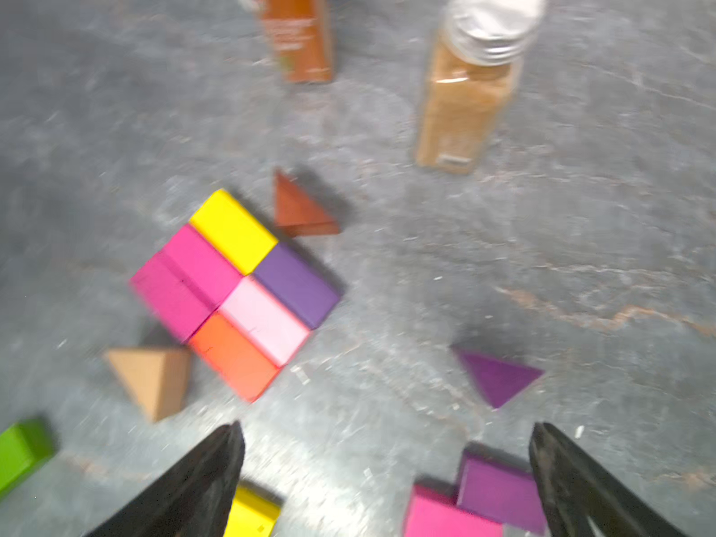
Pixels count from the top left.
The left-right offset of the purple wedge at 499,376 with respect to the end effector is seven centimetres right.
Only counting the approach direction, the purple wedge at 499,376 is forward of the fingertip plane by eight centimetres.
